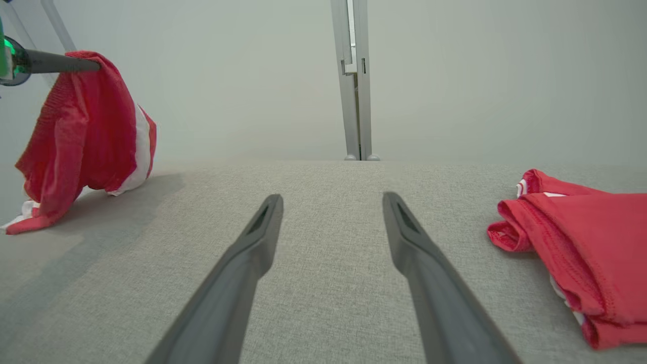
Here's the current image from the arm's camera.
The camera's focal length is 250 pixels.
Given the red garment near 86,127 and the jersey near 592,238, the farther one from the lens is the red garment.
